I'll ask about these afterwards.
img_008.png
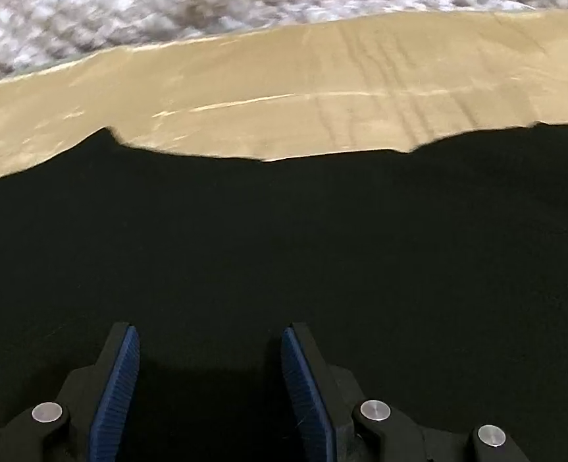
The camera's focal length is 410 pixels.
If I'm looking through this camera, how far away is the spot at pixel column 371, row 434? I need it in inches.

Somewhere near 2.8 inches.

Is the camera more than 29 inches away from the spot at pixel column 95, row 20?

No

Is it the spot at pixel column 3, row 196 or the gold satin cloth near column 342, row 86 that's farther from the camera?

Farther: the gold satin cloth near column 342, row 86

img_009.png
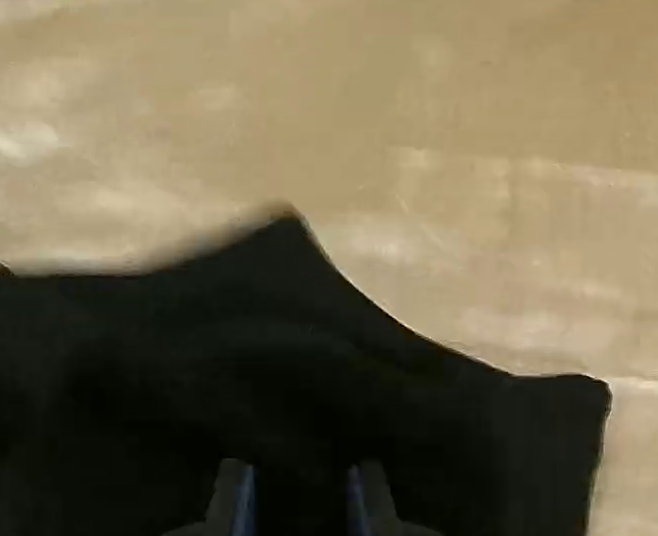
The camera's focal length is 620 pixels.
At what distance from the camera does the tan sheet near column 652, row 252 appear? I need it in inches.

Maybe 6.5 inches.

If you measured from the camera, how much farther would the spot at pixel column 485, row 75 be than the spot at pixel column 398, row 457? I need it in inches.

About 4.5 inches further away.

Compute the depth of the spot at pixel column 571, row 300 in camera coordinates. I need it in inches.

Estimated at 6.3 inches.

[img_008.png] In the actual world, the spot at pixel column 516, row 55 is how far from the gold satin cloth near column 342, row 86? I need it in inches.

Estimated: 6.8 inches.

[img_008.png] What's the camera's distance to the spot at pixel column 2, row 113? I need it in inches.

It's roughly 14.3 inches from the lens.

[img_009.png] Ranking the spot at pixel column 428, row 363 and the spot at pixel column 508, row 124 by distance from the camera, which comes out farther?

The spot at pixel column 508, row 124, it's more distant.

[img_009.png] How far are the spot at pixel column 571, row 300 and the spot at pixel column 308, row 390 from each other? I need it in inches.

Straight line: 3.1 inches.

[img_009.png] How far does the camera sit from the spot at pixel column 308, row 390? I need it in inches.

The depth is 5.1 inches.

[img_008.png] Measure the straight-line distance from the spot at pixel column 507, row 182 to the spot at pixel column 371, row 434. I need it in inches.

Somewhere around 6.2 inches.

